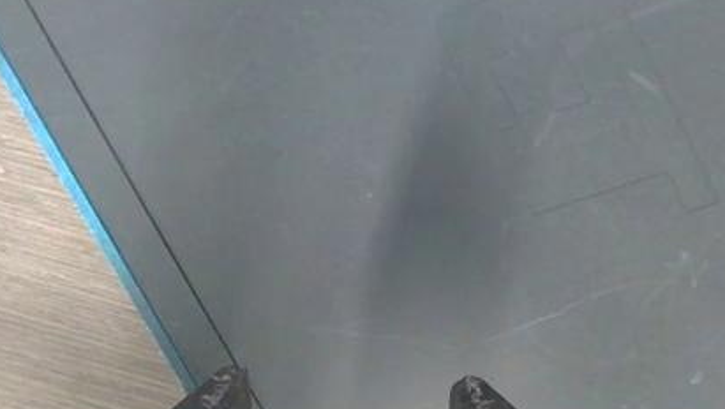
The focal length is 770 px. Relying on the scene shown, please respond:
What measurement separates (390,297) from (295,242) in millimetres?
33

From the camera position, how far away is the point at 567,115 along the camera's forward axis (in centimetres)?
21.8

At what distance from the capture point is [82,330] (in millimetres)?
292

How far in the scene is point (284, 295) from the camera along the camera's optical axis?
23.5 cm

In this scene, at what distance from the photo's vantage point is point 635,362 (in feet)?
0.723

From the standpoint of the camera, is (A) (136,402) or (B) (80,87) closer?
(B) (80,87)

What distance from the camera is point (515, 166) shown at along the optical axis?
222 millimetres

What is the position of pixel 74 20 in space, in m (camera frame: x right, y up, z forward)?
(-0.087, 0.055, 0.238)

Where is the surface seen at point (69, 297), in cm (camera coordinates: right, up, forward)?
(-11.3, -3.6, 29.2)

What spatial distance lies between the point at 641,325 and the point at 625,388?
0.065ft

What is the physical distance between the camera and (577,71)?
0.217 m

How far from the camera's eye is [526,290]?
0.224m

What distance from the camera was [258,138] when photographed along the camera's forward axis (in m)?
0.232

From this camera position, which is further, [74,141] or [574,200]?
[74,141]

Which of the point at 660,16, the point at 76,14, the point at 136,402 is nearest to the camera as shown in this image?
the point at 660,16

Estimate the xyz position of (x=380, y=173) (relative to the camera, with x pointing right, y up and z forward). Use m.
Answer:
(0.005, 0.009, 0.228)

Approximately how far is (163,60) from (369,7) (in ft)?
0.209

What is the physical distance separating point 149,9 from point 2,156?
3.93 inches

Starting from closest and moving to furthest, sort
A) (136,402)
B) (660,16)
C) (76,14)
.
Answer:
(660,16) < (76,14) < (136,402)

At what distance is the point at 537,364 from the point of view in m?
0.225
